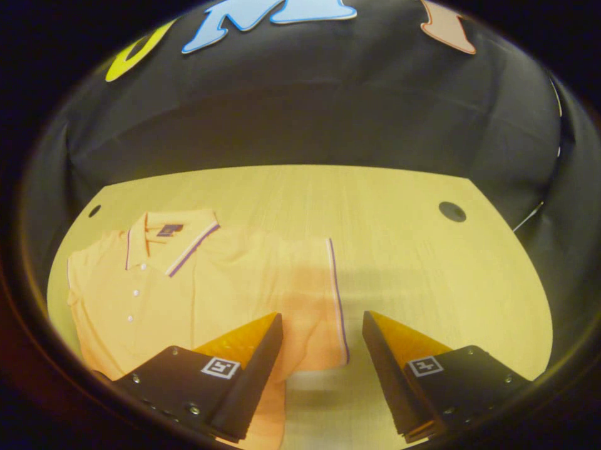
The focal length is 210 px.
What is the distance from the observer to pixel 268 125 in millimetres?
368

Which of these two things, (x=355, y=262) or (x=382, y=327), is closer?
(x=382, y=327)

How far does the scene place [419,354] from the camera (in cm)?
7.0

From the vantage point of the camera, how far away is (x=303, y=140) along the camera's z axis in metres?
0.391

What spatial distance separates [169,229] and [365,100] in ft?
1.438

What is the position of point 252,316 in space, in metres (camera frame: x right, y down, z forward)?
(-0.047, 0.096, 0.167)

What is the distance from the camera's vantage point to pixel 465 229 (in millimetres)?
243

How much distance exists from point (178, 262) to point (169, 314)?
0.082 m

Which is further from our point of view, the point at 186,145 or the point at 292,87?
the point at 186,145

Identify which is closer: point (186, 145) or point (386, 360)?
point (386, 360)

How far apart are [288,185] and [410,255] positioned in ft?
0.816

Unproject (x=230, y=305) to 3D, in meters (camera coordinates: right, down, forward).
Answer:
(-0.072, 0.090, 0.176)

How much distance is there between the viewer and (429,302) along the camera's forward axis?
0.159m

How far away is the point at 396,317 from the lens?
0.155 metres

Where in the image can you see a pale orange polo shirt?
[172,287]

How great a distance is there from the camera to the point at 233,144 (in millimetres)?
401

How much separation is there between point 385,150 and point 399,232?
0.246m

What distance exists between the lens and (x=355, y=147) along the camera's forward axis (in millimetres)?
389

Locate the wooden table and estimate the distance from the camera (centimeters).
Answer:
(410, 250), 22.2 centimeters
